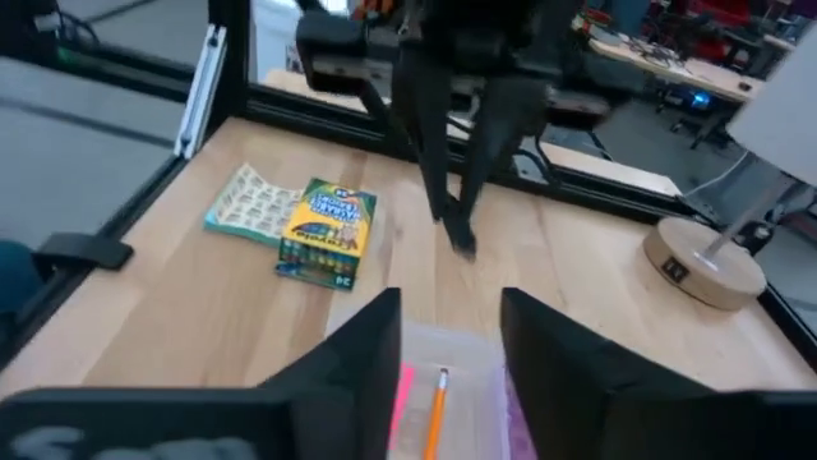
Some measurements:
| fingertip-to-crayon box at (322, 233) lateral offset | left 9 cm |
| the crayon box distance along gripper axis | 25 cm |
